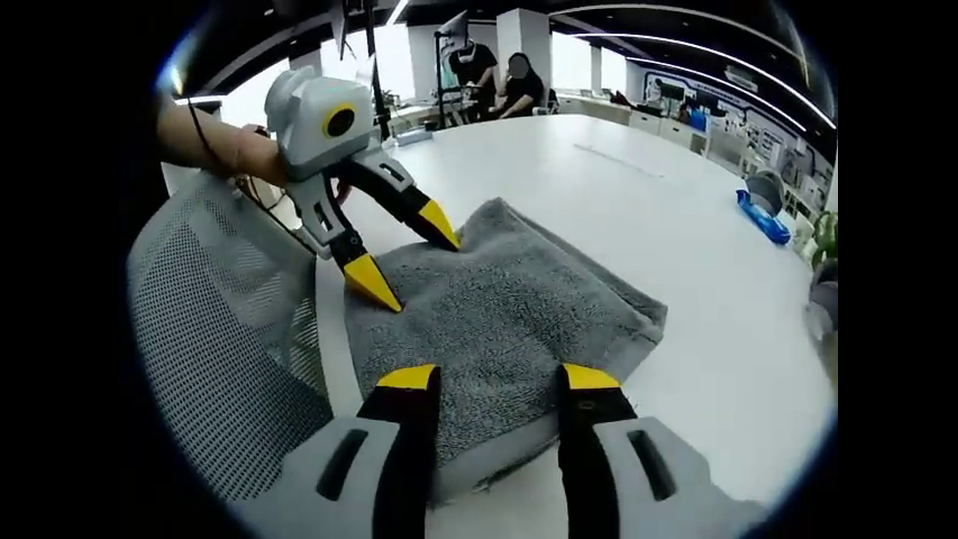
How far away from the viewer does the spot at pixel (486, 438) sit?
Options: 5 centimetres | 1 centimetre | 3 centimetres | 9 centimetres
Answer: 9 centimetres
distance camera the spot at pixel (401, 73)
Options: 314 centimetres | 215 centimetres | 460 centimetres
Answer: 314 centimetres
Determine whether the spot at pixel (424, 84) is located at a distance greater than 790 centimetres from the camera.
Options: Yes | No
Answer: No
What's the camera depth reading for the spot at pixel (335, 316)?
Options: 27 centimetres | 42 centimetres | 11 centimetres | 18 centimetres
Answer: 18 centimetres
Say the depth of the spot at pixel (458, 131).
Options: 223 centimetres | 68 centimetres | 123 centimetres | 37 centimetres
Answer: 68 centimetres
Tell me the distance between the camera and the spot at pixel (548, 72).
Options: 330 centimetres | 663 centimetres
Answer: 330 centimetres
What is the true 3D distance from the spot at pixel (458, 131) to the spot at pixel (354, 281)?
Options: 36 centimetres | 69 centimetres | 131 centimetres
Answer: 69 centimetres
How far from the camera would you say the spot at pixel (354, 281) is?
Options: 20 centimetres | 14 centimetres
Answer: 14 centimetres
